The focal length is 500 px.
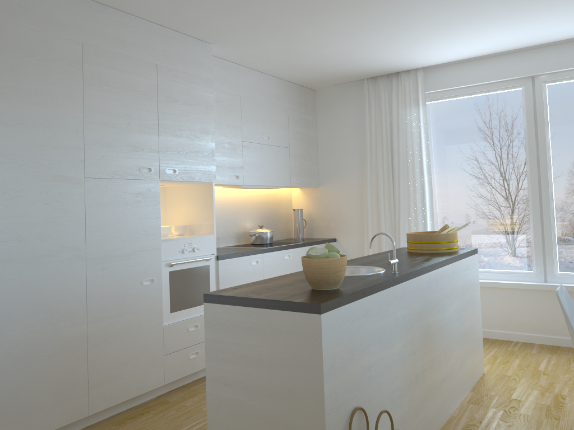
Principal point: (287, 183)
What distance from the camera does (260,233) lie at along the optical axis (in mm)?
5108

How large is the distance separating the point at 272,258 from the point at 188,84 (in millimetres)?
1795

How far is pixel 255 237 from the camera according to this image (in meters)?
5.12

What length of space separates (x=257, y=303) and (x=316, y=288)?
0.29 metres

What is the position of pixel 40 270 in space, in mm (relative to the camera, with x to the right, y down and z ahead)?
(-1401, 491, 2815)

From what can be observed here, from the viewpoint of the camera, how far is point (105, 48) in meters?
3.26

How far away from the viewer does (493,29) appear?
4.03 m

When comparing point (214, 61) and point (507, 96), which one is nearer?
point (214, 61)

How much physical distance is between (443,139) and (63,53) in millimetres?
3665

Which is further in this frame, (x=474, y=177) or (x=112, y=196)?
(x=474, y=177)

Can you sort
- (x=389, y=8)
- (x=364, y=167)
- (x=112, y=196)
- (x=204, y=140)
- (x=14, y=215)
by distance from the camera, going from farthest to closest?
(x=364, y=167) > (x=204, y=140) > (x=389, y=8) > (x=112, y=196) > (x=14, y=215)

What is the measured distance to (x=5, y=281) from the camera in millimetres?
2653

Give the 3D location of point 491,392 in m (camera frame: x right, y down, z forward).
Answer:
(1.40, 1.43, 3.40)

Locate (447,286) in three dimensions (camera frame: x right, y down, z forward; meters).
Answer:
(1.02, 0.65, 3.15)

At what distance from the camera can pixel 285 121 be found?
210 inches

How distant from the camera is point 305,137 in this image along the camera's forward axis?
5648mm

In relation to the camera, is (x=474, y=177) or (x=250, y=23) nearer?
(x=250, y=23)

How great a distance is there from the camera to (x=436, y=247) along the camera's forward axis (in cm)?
361

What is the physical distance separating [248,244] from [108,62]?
8.20ft

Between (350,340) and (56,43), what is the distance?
2407mm

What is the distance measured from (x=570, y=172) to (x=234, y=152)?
3055mm

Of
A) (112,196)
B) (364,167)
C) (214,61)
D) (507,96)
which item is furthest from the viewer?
(364,167)

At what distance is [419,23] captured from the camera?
12.6 ft
